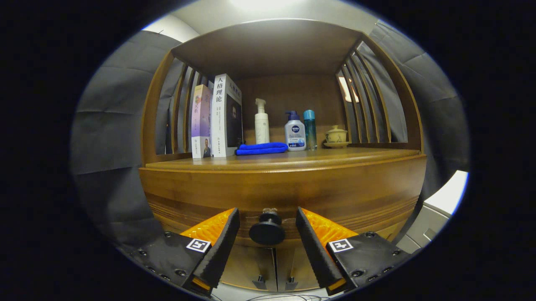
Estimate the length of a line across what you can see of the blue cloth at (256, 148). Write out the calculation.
Physical size: about 13.6 cm
Edge pixels: (235, 150), (288, 147)
Apparent size = sqrt((288 - 235)^2 + (150 - 147)^2) = 53 px
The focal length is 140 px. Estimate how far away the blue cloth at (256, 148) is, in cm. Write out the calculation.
Depth = focal length * physical size / apparent size = 140 * 13.6 / 53 = 35.9 cm
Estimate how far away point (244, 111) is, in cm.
50.5
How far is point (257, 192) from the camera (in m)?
0.160
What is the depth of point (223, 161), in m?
0.225
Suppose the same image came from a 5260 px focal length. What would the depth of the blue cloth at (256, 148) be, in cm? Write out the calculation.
Depth = focal length * physical size / apparent size = 5260 * 13.6 / 53 = 1349.7 cm
